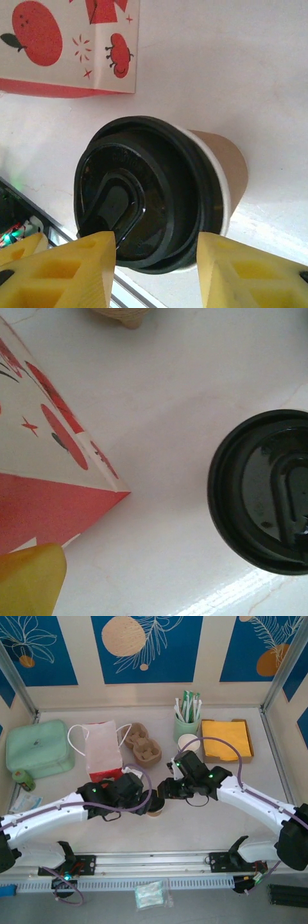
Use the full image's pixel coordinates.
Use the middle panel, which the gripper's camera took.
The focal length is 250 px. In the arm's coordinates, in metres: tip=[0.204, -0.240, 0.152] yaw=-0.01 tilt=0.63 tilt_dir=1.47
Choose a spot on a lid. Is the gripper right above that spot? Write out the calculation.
Lid: pixel (289, 491)
Spot straight below the gripper: (180, 527)
Error right in the image: about 0.049 m
Error up in the image: about 0.024 m
Image right, in the arm's axes = (cos(yaw), sin(yaw)) = (cos(-0.01), sin(-0.01)) = (1.000, -0.010)
Image up, in the arm's axes = (-sin(yaw), cos(yaw)) = (0.010, 1.000)
Move = error right * image right + error up * image up = 0.049 * (1.000, -0.010) + 0.024 * (0.010, 1.000) = (0.049, 0.024) m
New position = tip + move = (0.204, -0.240) + (0.049, 0.024) = (0.253, -0.216) m
Distance to move = sqrt(0.049^2 + 0.024^2) = 0.055 m
Lined up (within 0.02 m)? 0.055 >= 0.02, so no
